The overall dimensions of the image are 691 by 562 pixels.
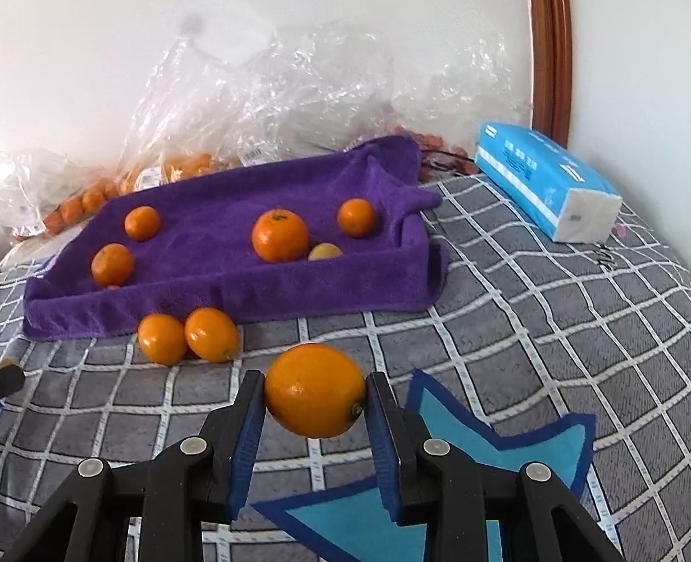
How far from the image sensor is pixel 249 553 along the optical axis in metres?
0.11

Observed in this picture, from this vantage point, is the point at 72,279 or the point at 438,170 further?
the point at 438,170

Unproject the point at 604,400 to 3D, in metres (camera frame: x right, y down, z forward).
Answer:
(0.149, 0.064, 0.147)

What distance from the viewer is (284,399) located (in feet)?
0.33

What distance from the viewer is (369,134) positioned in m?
0.40

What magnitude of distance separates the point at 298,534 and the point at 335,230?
23.9 cm

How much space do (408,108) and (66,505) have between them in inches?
19.85

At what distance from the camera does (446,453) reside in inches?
2.82

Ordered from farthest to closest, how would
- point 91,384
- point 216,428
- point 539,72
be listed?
point 539,72 → point 91,384 → point 216,428

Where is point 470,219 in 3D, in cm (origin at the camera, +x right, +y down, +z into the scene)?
(11.6, -5.6, 30.2)

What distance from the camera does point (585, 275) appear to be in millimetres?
221

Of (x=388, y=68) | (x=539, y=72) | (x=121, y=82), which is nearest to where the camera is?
(x=388, y=68)

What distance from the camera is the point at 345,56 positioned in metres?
0.31

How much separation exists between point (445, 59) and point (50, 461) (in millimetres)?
660

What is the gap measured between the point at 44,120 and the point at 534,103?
0.89 meters

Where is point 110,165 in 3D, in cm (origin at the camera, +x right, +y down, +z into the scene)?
(-40.4, -20.9, 48.1)

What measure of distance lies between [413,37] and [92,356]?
0.57 meters

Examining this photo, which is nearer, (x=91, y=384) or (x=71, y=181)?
(x=91, y=384)

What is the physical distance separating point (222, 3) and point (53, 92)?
34.0cm

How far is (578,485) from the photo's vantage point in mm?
112

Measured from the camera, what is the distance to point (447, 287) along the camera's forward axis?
0.761 feet

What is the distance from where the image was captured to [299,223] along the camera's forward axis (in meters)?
0.26

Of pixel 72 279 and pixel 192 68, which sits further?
pixel 192 68
